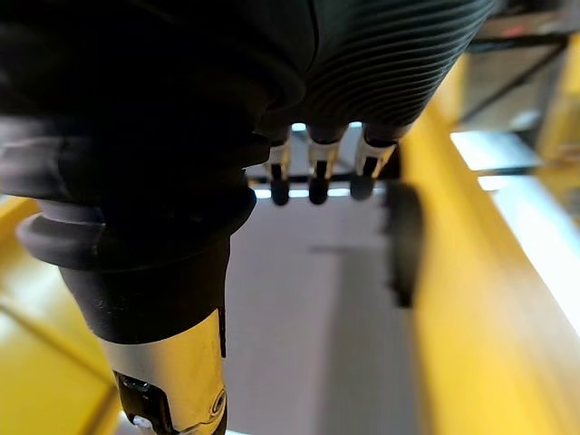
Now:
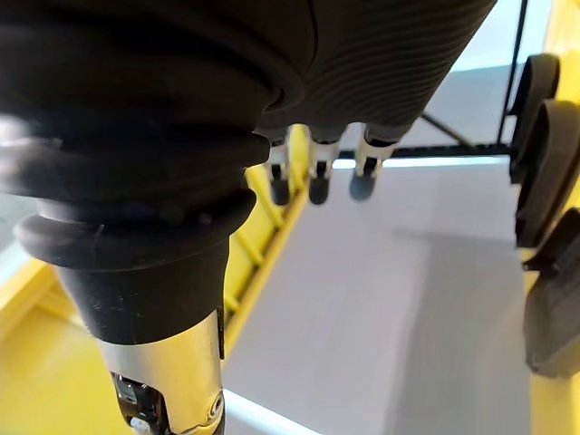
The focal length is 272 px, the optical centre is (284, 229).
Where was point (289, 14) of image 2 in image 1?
on the gripper
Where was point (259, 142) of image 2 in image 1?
on the gripper
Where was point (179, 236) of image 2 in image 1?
on the gripper
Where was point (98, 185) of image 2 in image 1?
on the gripper
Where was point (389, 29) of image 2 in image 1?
on the gripper
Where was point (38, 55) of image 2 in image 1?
on the gripper
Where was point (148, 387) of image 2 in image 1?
on the gripper
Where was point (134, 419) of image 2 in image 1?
on the gripper
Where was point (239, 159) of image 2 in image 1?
on the gripper
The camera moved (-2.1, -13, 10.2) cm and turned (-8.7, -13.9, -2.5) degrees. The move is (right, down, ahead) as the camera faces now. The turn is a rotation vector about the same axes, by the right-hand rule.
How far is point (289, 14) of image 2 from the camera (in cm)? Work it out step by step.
Same point in image 1: it moves with the camera, so can't triangulate
Depth by eye ≈ 4.9 cm
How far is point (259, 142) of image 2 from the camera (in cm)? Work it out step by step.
Same point in image 1: it moves with the camera, so can't triangulate
Depth by eye ≈ 7.1 cm
